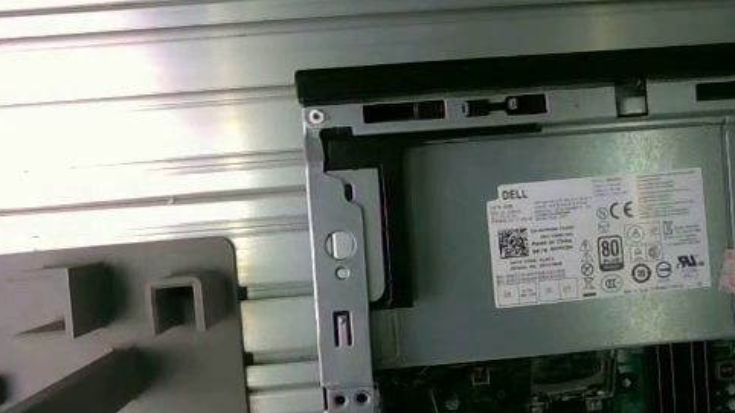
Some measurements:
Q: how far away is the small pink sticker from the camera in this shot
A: 8.4 inches
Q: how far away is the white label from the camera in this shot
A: 8.3 inches
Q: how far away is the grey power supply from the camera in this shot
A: 8.2 inches
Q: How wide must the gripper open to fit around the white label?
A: 1.7 inches
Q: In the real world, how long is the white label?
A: 3.0 inches
